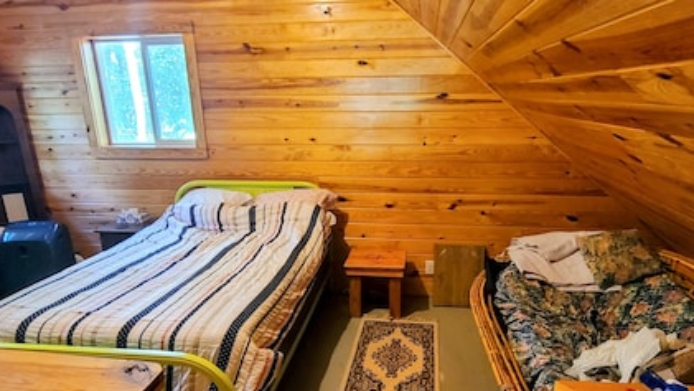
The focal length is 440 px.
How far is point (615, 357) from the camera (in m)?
1.67
